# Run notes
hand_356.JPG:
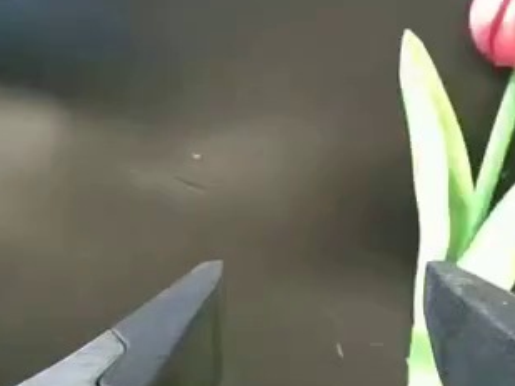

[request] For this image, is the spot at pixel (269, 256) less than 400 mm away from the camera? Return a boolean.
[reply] True
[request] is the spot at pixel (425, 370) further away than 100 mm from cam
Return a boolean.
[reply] True
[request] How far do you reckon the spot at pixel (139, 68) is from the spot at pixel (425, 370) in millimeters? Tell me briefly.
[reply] approx 137 mm
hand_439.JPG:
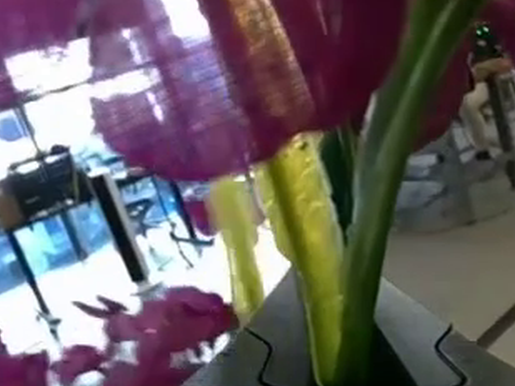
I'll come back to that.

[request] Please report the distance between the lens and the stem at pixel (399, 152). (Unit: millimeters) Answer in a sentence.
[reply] The camera is 71 mm from the stem at pixel (399, 152).
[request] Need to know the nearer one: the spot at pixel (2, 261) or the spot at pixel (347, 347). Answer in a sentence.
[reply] The spot at pixel (347, 347) is closest.
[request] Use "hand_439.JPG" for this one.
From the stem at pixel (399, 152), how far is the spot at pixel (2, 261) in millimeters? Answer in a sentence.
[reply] I'd say 4441 mm.
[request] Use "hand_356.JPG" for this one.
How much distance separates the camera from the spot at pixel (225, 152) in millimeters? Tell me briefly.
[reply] About 182 mm from the camera.
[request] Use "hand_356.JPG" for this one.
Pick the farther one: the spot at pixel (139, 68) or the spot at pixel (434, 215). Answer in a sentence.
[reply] The spot at pixel (139, 68) is deeper.
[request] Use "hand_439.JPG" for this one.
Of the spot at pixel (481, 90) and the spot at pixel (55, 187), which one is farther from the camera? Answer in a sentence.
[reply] The spot at pixel (55, 187) is further away.
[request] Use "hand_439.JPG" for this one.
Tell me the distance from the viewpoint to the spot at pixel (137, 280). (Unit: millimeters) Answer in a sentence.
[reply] Its depth is about 4070 mm.
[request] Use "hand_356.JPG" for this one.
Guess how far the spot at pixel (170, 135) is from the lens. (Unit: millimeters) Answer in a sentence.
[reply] The spot at pixel (170, 135) sits about 189 mm away.
